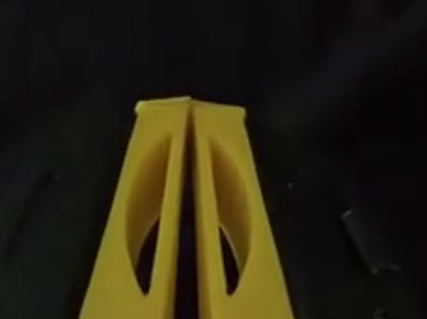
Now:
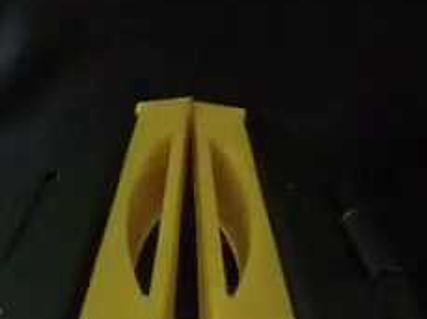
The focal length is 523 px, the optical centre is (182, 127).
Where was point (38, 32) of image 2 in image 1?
out of view
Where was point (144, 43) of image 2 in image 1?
[98, 99]
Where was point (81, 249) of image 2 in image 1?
on the gripper
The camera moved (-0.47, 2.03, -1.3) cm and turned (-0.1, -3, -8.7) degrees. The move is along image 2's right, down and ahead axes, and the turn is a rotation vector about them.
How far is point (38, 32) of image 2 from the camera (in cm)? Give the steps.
Same point in image 1: out of view, so can't triangulate
Estimated depth ≈ 24.3 cm
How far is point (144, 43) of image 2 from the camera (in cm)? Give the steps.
Same point in image 1: (98, 99)
Lens distortion: small
Without the rotation = (98, 99) rotated by (0.1, 3, 8.7) degrees = (131, 88)
Disparity in y = 88 − 43 = 45 px
Pixels from centre = 88 − 127 = -39 px
Depth = (focal length × move down − pixels from centre × move ahead) ÷ disparity = (523 × 2.03 − (-39) × (-1.3)) ÷ 45 = (1061.69 − 50.7) ÷ 45 = 1010.99 ÷ 45 = 22.5 cm
